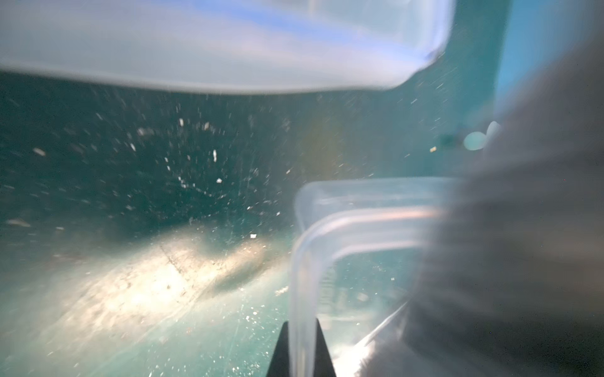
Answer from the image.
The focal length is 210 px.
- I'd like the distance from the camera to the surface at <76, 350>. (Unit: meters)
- Roughly 0.113 meters.
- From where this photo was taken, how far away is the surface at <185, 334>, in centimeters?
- Roughly 14.7 centimeters.
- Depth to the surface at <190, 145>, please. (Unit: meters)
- Roughly 0.125 meters.
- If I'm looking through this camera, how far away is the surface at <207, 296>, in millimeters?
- Roughly 150 millimeters.
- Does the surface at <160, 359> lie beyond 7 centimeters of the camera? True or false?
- True.
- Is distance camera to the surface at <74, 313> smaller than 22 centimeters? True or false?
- True.
